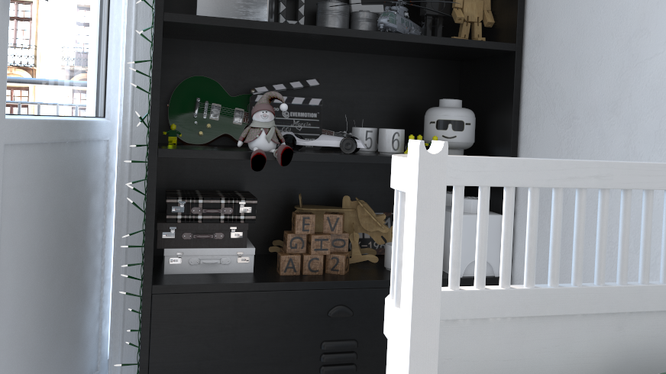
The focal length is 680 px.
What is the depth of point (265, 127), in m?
1.506
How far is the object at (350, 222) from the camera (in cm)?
185.3
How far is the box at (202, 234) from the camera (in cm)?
170.8
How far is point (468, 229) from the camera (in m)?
1.800
